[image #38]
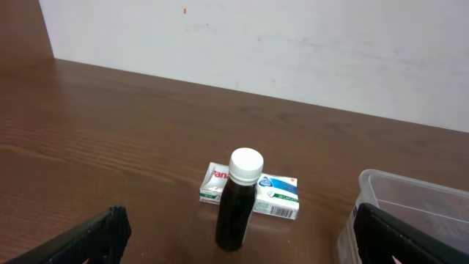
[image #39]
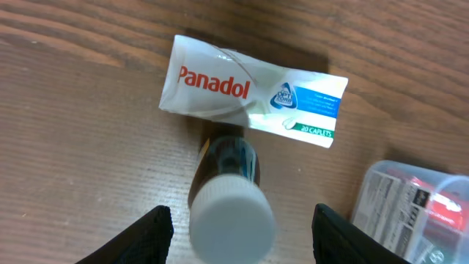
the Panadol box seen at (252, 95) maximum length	11.8 cm.
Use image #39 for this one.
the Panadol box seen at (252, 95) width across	4.3 cm.
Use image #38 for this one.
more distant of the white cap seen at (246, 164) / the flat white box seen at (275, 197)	The flat white box.
